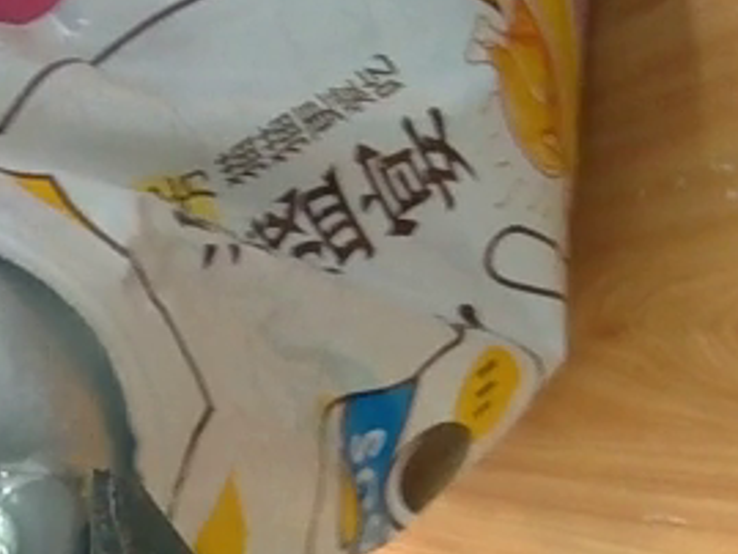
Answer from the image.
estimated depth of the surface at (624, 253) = 36.2 centimetres
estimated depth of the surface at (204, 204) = 25.4 centimetres
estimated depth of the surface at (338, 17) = 27.7 centimetres
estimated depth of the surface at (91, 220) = 19.0 centimetres
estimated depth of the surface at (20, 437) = 15.6 centimetres
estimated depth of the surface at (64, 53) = 25.2 centimetres
